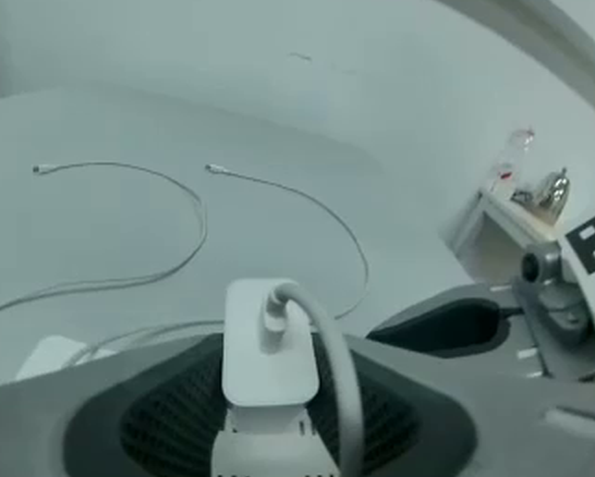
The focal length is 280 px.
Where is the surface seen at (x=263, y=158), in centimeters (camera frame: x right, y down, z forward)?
(-7.0, -16.6, 55.6)

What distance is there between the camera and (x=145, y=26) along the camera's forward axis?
0.744m

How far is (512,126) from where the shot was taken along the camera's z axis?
3.100ft

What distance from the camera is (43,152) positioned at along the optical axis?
11.97 inches

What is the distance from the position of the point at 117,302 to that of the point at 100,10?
3.913 ft

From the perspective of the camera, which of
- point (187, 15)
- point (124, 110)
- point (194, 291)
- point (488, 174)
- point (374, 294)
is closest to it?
point (194, 291)

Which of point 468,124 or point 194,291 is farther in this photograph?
point 468,124

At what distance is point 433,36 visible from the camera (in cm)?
78.0

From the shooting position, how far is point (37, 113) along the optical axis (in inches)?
15.82

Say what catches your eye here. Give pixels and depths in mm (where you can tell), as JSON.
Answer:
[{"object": "strip", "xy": [121, 280], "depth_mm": 205}, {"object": "white charger", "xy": [270, 337]}]

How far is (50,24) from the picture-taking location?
68.4 centimetres

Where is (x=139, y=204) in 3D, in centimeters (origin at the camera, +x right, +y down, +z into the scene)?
(-18.5, -3.7, 29.4)

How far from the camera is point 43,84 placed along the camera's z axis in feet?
2.687

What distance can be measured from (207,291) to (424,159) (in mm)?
1044

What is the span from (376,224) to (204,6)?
920mm

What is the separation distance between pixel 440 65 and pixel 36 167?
3.795 feet

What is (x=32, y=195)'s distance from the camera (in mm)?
232

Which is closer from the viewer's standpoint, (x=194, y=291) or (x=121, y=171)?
(x=194, y=291)
